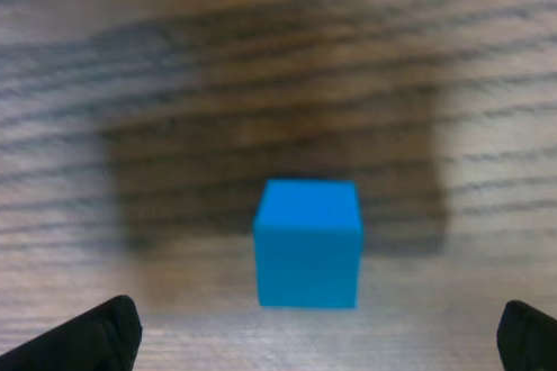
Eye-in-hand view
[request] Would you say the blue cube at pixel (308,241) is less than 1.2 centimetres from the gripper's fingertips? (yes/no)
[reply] no
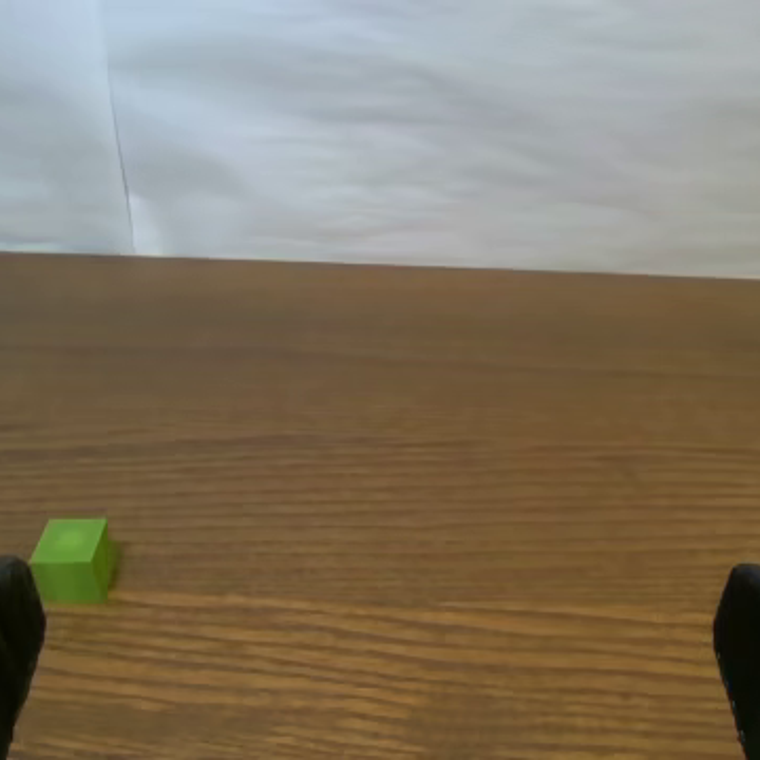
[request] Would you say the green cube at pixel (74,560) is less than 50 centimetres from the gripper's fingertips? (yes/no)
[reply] yes
